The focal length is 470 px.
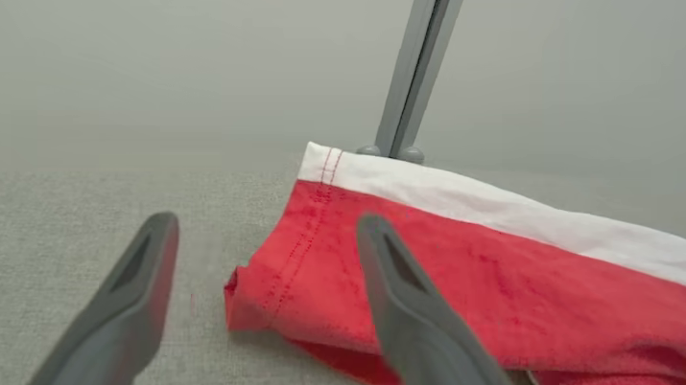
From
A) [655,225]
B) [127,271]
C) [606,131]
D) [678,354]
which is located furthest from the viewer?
[606,131]

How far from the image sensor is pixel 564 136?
0.769 meters

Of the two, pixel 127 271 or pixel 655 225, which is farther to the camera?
pixel 655 225

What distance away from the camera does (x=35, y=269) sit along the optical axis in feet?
0.713

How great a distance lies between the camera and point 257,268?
0.186 meters

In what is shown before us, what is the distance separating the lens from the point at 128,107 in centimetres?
59.9

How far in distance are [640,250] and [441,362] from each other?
0.185 meters

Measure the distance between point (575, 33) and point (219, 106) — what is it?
49.6 cm

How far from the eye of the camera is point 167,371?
0.614 ft

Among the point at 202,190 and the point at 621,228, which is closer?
the point at 621,228

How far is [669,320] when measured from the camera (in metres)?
0.196

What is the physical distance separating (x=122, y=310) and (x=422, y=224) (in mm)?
160

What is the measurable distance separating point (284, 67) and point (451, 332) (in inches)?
22.85

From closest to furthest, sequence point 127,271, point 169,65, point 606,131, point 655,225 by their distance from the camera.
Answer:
point 127,271 < point 655,225 < point 169,65 < point 606,131

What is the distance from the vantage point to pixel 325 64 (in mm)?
627

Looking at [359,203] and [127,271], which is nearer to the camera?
[127,271]

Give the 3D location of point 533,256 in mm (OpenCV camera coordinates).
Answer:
(80, 27, 209)

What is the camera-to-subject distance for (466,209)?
221 millimetres

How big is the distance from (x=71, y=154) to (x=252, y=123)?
0.337m

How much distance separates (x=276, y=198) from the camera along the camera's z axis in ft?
1.042

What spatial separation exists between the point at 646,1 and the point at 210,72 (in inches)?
23.22

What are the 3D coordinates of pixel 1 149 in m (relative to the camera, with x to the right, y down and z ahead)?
(-0.248, -0.031, 0.315)

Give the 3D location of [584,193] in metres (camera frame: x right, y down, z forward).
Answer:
(0.199, 0.001, 0.416)
